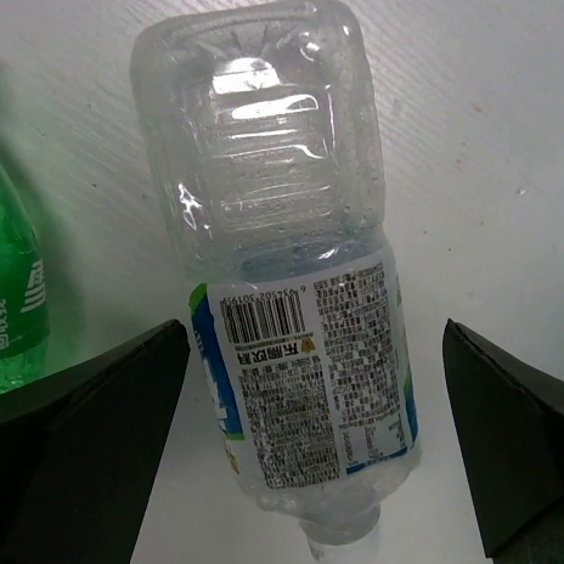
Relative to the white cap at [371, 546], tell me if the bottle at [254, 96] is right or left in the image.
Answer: left
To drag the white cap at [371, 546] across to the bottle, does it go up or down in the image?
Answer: up
